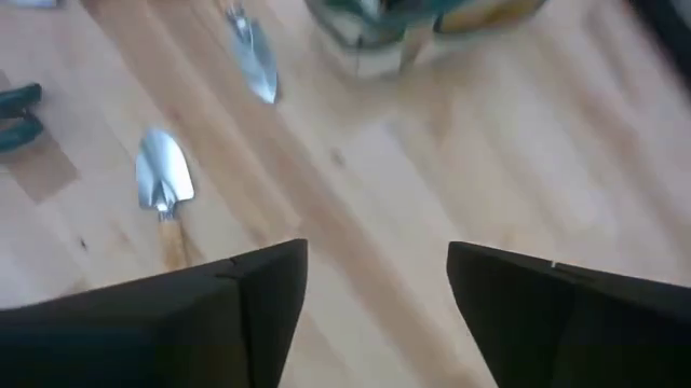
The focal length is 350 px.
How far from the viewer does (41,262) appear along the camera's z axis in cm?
29.9

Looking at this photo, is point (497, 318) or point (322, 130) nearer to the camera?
point (497, 318)

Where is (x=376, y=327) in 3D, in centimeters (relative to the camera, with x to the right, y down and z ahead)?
(2.7, 11.8, 31.0)

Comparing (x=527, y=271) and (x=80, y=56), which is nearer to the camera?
(x=527, y=271)

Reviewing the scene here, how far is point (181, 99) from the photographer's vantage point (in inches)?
11.97

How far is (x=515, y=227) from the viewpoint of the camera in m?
0.315

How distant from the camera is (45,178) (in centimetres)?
29.9

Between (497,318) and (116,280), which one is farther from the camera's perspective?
(116,280)

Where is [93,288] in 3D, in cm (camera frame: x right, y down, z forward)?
(-21.8, 8.2, 30.1)

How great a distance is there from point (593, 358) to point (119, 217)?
0.340 metres

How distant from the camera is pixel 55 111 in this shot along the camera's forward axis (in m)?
0.299

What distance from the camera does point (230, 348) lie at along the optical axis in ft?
0.197

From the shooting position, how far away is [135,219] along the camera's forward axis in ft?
0.991

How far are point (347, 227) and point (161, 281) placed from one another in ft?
0.827

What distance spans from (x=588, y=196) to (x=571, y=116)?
7.5cm

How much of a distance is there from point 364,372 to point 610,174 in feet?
0.942

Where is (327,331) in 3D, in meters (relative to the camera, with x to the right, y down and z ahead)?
(-0.016, 0.121, 0.308)

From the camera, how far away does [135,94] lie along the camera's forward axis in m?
0.302

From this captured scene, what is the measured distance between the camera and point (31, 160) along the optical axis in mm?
298

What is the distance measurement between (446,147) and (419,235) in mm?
83

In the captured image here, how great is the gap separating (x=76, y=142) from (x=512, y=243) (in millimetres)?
394
